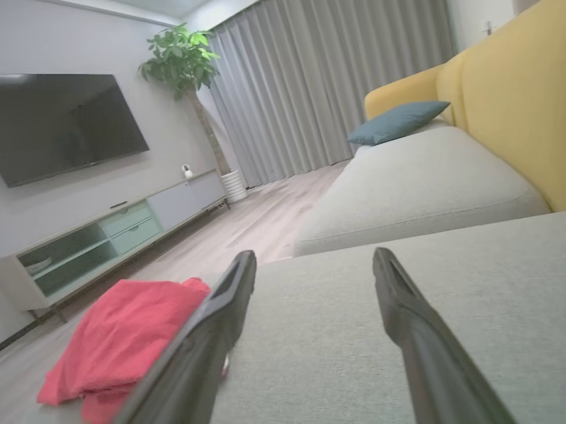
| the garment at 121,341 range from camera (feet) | 1 |
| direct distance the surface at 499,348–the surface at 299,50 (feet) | 13 |
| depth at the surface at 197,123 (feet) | 12 |
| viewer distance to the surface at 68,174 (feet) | 8 |
